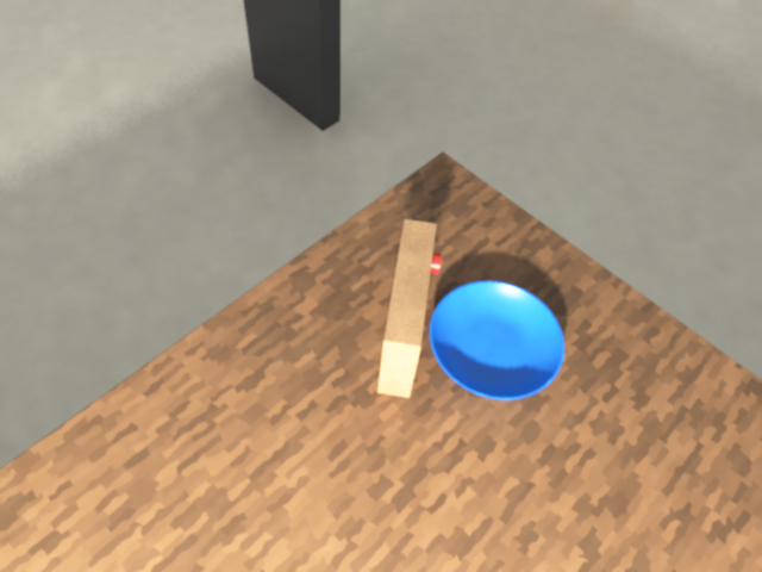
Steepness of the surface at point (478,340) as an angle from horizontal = 0°
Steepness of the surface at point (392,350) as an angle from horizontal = 90°
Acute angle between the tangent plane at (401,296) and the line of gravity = 90°
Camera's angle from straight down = 34°
